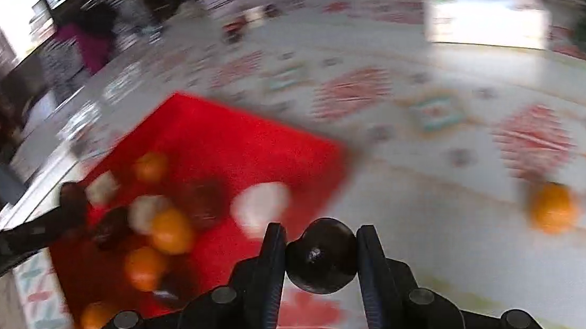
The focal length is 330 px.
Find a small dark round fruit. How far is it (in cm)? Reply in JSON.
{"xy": [321, 260], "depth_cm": 10.6}
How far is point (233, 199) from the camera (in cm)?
25.8
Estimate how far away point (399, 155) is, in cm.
25.2
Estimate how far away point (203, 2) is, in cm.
79.8
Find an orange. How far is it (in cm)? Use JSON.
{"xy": [173, 234], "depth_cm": 21.4}
